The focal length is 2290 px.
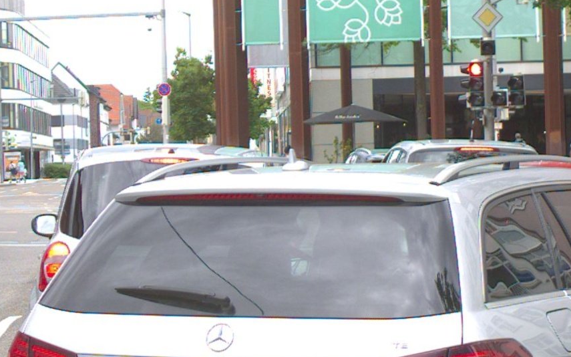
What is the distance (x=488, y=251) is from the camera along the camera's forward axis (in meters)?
6.72

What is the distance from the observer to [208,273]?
6835 mm

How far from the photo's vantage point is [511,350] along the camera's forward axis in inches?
263

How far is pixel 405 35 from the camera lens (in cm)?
7147

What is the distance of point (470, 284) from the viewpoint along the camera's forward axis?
6.67 meters

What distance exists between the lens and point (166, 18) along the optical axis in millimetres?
71550

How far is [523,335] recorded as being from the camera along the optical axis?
6.67 meters

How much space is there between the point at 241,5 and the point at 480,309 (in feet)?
232

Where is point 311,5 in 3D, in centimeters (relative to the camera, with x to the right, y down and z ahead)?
(80, -535, 7115)

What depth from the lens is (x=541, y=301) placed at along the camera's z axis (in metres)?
6.84

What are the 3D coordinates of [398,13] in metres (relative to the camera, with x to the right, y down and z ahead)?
(3.50, -5.12, 71.45)

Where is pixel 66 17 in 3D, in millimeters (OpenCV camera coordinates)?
(-6852, -5016, 71501)

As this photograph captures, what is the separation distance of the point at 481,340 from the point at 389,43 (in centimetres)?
7274

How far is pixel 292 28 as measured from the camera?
234 feet
